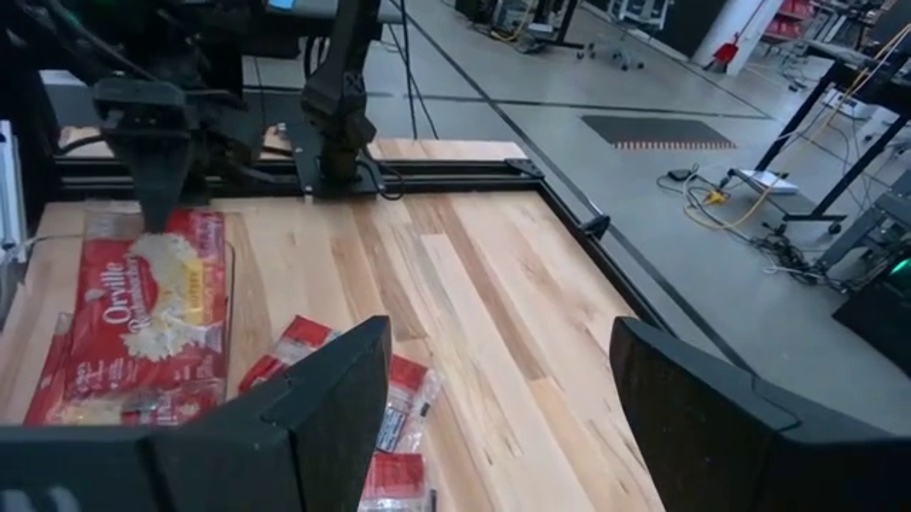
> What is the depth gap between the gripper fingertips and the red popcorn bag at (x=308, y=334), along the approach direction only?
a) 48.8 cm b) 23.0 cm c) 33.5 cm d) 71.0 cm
c)
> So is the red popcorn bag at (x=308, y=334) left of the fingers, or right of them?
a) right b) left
b)
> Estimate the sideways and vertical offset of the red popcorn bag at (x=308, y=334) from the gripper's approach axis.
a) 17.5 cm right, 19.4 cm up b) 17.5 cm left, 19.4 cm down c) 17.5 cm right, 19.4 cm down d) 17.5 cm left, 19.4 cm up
b)
